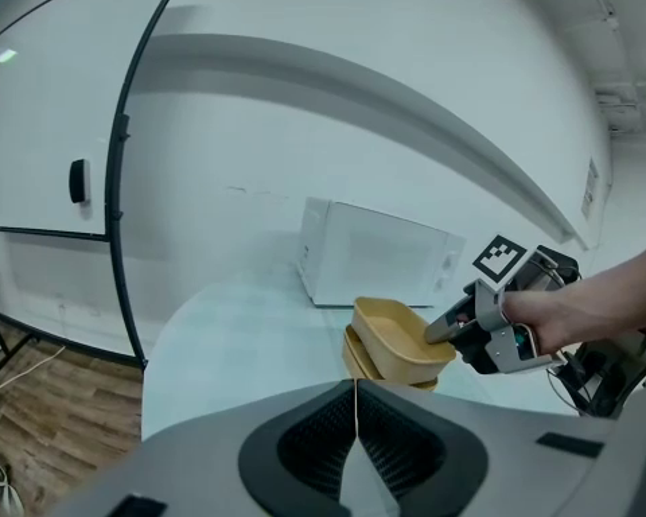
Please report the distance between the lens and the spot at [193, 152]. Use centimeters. I'd say 67.6 cm.
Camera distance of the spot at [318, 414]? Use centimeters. I'd say 7.0 cm.
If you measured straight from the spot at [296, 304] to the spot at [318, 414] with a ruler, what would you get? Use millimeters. I'd say 426 mm.
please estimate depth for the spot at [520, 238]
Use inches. Roughly 41.7 in.
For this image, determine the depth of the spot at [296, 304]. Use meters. About 0.488 m.
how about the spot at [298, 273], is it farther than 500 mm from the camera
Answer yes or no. Yes.
